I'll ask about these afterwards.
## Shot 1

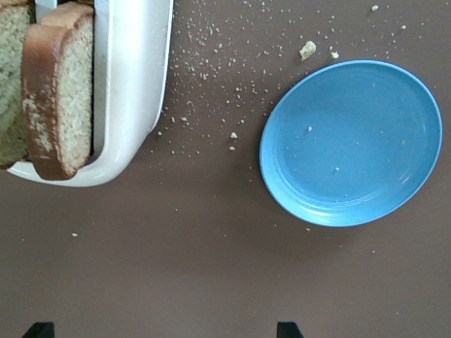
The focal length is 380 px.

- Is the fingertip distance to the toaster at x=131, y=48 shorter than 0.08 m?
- no
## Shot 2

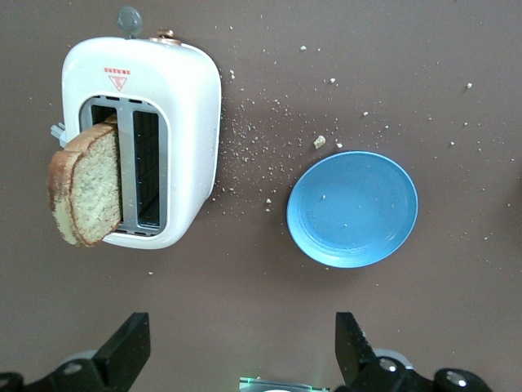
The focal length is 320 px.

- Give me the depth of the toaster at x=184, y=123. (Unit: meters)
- 0.309 m
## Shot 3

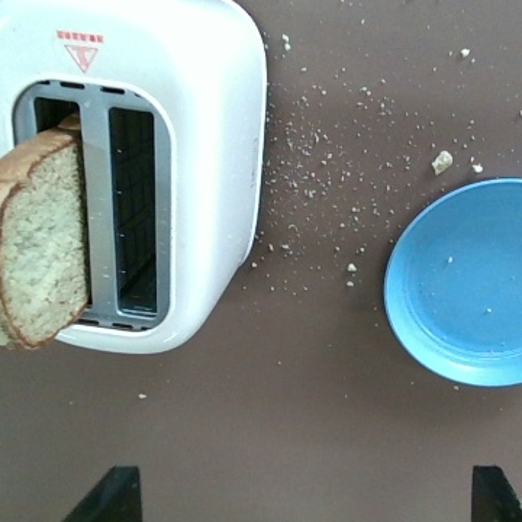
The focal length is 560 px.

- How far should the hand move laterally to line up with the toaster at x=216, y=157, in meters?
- 0.063 m left
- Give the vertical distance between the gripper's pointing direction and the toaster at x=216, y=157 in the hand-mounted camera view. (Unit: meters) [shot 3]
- 0.110 m up
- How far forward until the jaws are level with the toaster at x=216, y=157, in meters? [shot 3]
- 0.170 m
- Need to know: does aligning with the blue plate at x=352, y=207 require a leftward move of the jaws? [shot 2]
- no
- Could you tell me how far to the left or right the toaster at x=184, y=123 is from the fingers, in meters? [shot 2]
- 0.068 m left
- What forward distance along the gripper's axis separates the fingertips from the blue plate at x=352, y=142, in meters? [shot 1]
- 0.280 m
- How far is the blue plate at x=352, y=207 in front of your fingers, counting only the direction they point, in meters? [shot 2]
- 0.338 m
